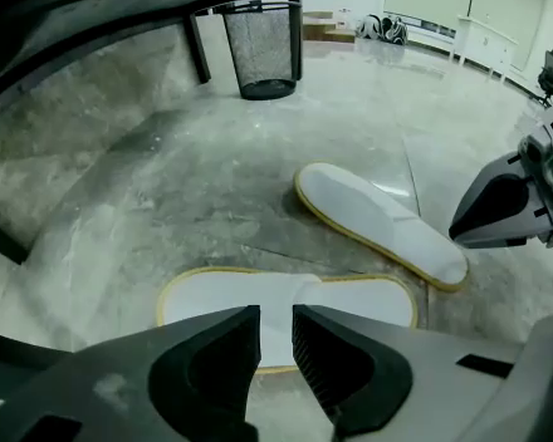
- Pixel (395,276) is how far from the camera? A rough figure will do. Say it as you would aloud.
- Two hundred two millimetres
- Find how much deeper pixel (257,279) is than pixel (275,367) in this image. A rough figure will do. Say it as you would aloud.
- Forty-seven millimetres
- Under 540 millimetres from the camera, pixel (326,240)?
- Yep
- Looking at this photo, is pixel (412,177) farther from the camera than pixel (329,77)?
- Nope
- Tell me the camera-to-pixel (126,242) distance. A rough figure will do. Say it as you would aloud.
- Two hundred fifty-five millimetres
